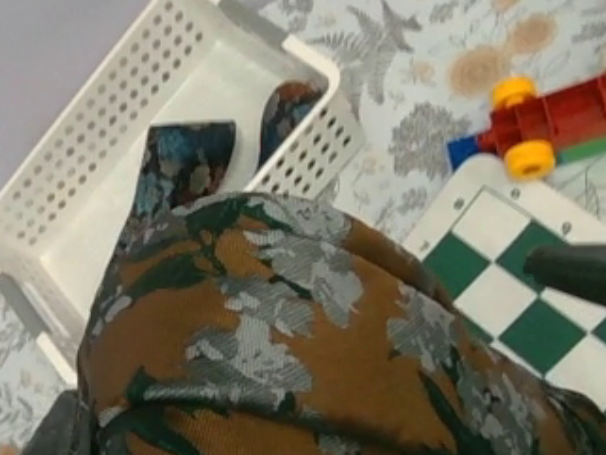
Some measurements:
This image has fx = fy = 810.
<question>what is distance of point (435, 246) to the camera
Measure in inches. Round it.</question>
<answer>23 inches</answer>
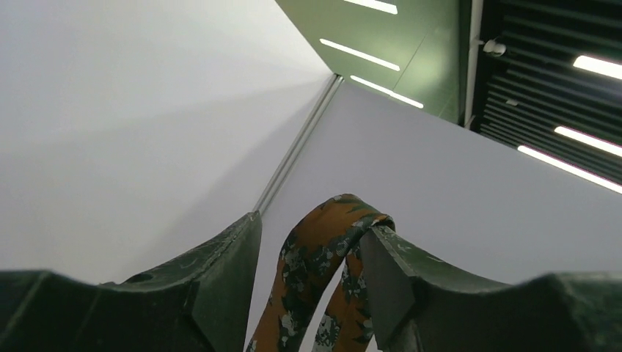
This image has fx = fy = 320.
<question>what is distance of point (30, 94) to the camera
Measure in inches. Round it.</question>
<answer>17 inches</answer>
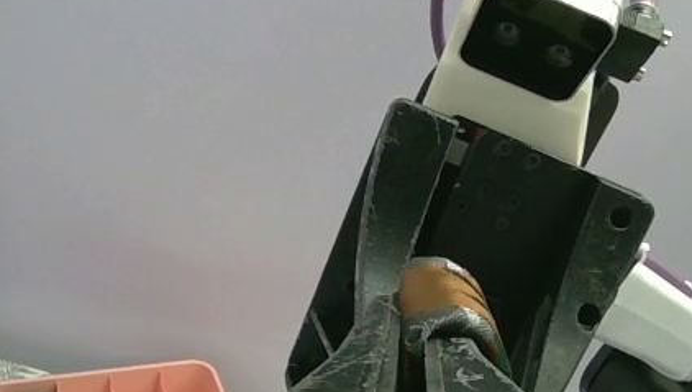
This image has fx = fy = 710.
<question>what is distance of point (245, 27) to the camera
Measure in inches. Round it.</question>
<answer>32 inches</answer>
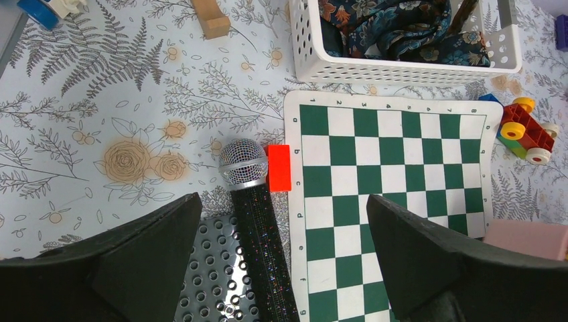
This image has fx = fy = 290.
<question>what is distance of point (275, 200) to the camera
Measure in inches. Round it.</question>
<answer>13 inches</answer>
